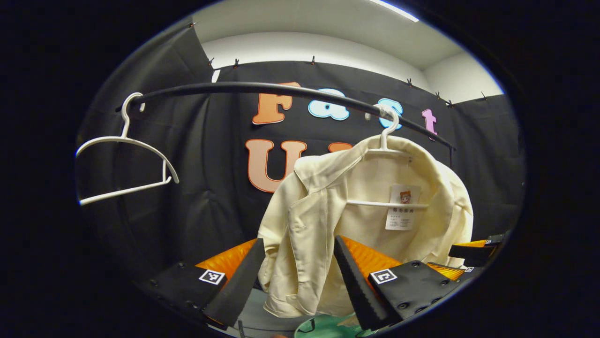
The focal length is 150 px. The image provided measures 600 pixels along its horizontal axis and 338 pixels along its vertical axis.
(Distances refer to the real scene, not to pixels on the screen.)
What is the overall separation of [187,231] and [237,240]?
32.3 cm

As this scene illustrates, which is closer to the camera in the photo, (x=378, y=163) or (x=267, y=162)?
(x=378, y=163)

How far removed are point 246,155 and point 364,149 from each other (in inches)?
26.21

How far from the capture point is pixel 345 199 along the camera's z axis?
23.1 cm

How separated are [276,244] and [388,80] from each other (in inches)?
52.02

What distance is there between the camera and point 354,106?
199mm

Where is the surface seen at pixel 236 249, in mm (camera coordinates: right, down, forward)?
(-61, 85, 114)

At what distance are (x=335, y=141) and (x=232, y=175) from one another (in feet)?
1.957

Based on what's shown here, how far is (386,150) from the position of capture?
0.205 meters

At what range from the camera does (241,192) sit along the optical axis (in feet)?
2.522

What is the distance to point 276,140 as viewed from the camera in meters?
0.736

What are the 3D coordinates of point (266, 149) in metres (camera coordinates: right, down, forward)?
(-0.171, -0.122, 0.735)

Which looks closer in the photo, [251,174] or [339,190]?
[339,190]

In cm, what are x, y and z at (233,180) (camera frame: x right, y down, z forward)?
(-38.4, 6.5, 78.9)

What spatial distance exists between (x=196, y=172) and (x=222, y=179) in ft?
0.544

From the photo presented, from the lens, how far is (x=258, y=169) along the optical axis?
29.02 inches

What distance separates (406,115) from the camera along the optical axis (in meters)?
0.768

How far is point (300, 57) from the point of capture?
849 millimetres

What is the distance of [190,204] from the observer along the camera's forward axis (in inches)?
24.20

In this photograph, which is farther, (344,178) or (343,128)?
(343,128)

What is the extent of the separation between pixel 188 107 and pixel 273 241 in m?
0.867
